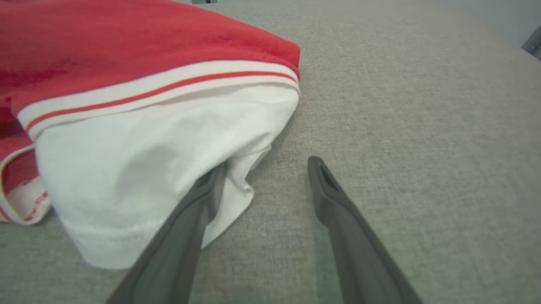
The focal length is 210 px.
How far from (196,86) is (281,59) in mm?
54

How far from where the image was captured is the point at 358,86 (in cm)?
14.7

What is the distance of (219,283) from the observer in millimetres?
81

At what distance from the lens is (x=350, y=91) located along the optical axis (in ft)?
0.471

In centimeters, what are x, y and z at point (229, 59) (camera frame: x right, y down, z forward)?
(-2.2, -5.0, 11.5)

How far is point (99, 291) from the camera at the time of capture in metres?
0.079

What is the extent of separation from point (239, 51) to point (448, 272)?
147 mm

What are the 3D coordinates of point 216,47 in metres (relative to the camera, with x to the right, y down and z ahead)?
(-0.030, -0.059, 0.117)

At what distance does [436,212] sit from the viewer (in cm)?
9.6

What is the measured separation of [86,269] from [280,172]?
9.5 centimetres

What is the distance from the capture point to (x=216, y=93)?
10.8cm

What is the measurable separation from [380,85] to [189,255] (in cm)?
15.6

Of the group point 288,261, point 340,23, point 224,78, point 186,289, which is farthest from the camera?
point 340,23

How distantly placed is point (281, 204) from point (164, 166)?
5.5cm

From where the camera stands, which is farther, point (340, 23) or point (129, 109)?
point (340, 23)

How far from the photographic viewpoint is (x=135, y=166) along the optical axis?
0.266 ft

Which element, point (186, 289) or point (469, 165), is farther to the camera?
point (469, 165)

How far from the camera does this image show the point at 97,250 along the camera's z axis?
0.078m

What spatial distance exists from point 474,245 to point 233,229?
0.358ft

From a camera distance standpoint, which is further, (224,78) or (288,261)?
(224,78)

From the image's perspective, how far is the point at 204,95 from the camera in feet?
0.352

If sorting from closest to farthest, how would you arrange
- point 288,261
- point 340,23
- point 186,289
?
1. point 186,289
2. point 288,261
3. point 340,23

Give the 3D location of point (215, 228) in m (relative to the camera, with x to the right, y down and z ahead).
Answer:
(-0.024, 0.035, 0.090)
